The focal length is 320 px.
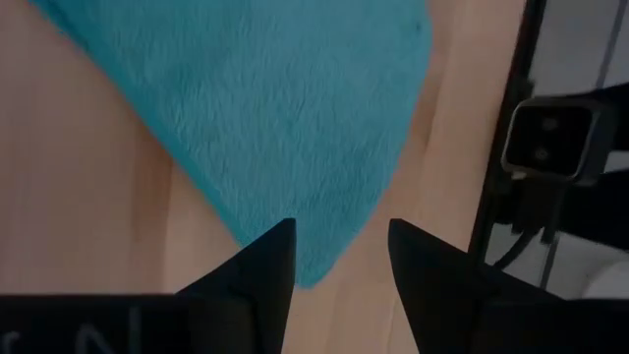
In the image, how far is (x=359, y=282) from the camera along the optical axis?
185 mm

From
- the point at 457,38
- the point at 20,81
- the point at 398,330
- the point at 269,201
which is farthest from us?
the point at 398,330

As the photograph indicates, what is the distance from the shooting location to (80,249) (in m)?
0.121

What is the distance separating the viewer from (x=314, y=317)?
176 mm

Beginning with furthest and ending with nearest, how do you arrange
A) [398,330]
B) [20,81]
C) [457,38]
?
[398,330] > [457,38] > [20,81]

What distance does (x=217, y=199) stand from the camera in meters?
0.139

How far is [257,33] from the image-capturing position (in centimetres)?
13.0

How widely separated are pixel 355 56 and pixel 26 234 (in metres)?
0.152

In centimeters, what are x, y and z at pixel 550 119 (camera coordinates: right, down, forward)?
(13.4, -3.5, 18.0)

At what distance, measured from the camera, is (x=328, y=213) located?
0.541 feet

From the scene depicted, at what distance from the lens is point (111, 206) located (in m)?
0.123

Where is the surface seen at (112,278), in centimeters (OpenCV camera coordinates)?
(-8.3, 4.0, 12.8)

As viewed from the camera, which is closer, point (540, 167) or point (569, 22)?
point (540, 167)

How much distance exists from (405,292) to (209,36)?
4.56 inches

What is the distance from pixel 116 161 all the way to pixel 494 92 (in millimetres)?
214

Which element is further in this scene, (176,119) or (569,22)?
(569,22)

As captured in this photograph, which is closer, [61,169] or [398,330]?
[61,169]

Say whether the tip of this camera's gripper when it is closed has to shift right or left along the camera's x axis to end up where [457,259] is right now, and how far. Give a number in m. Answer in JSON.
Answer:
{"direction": "right", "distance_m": 0.023}

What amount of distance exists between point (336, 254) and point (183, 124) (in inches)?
3.97

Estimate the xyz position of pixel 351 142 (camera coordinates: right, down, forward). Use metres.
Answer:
(0.017, -0.019, 0.163)

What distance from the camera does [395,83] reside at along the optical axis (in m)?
0.165

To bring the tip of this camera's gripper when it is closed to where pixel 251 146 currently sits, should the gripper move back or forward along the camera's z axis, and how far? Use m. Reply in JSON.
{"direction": "forward", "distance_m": 0.030}

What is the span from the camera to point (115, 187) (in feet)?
0.401

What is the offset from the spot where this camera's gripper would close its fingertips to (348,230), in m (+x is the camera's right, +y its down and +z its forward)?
(0.007, 0.008, 0.064)

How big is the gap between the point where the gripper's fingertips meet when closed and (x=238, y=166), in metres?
0.059

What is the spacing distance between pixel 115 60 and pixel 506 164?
0.212m

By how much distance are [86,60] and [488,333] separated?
0.142 m
